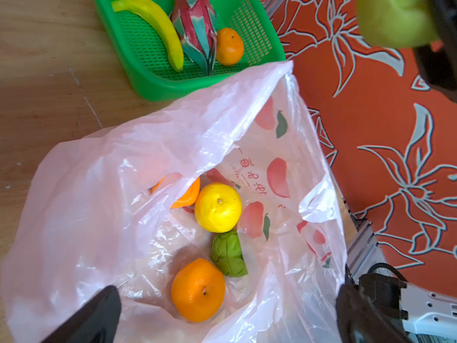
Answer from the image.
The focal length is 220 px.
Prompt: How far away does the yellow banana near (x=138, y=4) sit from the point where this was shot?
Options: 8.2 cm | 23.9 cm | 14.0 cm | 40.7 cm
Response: 40.7 cm

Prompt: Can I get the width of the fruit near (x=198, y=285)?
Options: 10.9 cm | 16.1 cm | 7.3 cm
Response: 7.3 cm

